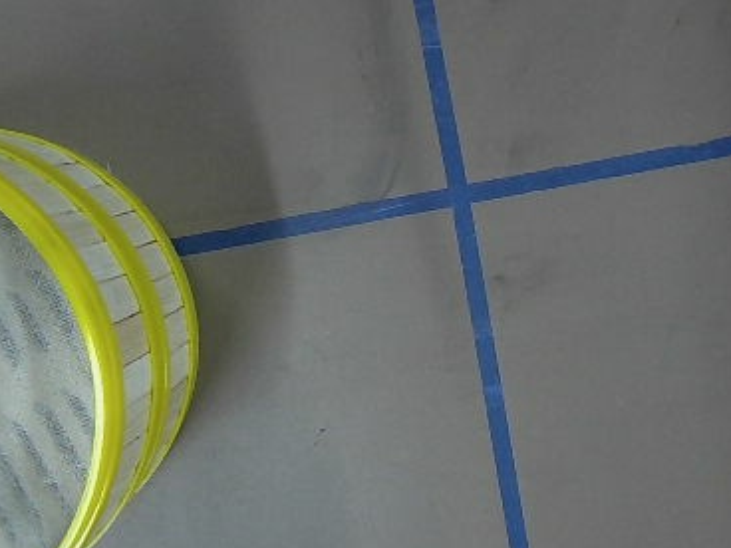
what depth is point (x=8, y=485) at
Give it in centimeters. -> About 41.0cm
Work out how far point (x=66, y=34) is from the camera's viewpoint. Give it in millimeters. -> About 469mm
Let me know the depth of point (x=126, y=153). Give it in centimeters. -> About 47.4cm
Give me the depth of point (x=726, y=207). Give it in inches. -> About 18.0in
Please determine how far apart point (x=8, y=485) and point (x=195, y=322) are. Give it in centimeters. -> About 11.4cm
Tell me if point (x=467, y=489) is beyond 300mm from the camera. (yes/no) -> Yes
